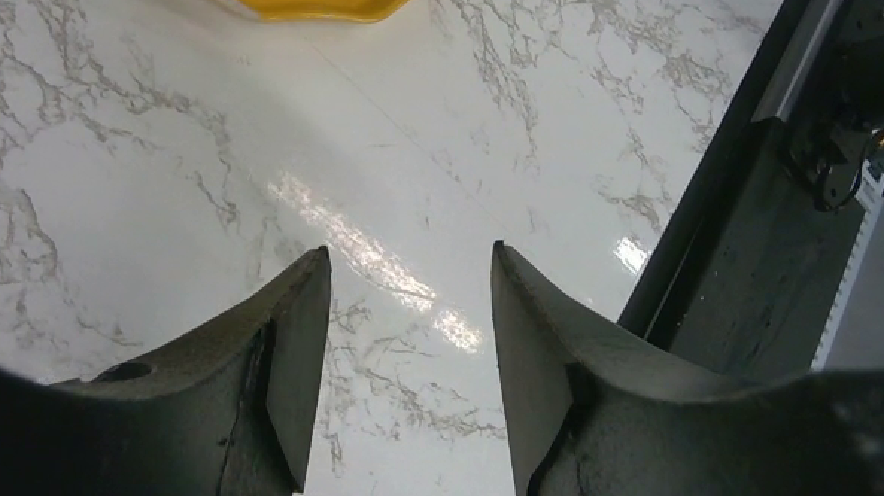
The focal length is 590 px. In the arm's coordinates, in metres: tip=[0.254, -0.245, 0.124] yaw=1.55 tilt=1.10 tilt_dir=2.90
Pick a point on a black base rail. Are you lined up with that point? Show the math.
Black base rail: at (780, 203)
Going straight down, the gripper lands at: (306, 273)
Error right in the image ~ 0.325 m
Error up in the image ~ 0.049 m
Image right, in the arm's axes = (cos(yaw), sin(yaw)) = (cos(1.55), sin(1.55)) = (0.021, 1.000)
Image up, in the arm's axes = (-sin(yaw), cos(yaw)) = (-1.000, 0.021)
Move = error right * image right + error up * image up = 0.325 * (0.021, 1.000) + 0.049 * (-1.000, 0.021) = (-0.042, 0.326) m
Target = tip + move = (0.254, -0.245) + (-0.042, 0.326) = (0.212, 0.081) m
Distance to move = sqrt((-0.042)**2 + 0.326**2) = 0.329 m
Lined up (within 0.02 m)? 0.329 >= 0.02, so no
